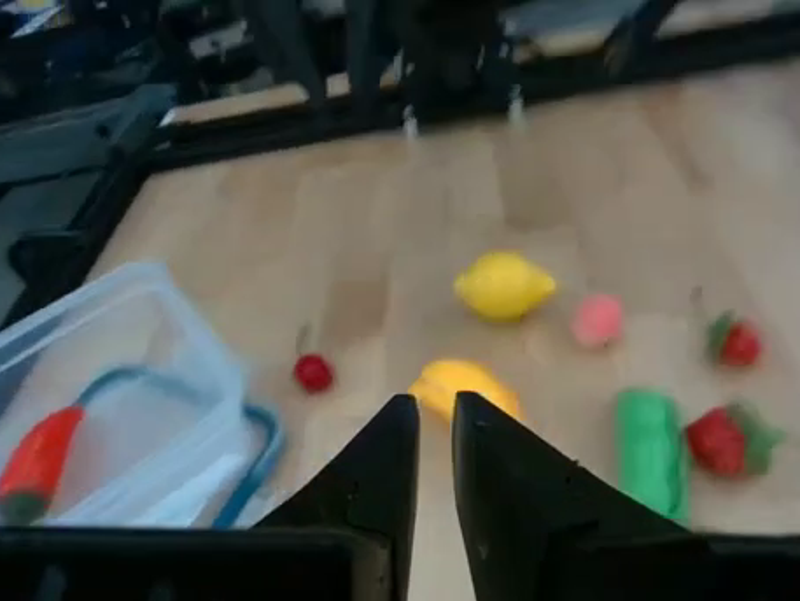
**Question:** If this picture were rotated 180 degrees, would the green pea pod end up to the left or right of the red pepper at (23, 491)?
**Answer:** left

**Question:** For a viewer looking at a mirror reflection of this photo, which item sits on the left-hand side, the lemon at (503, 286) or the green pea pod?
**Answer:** the green pea pod

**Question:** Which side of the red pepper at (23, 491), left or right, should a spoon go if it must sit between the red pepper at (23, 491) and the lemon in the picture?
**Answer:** right

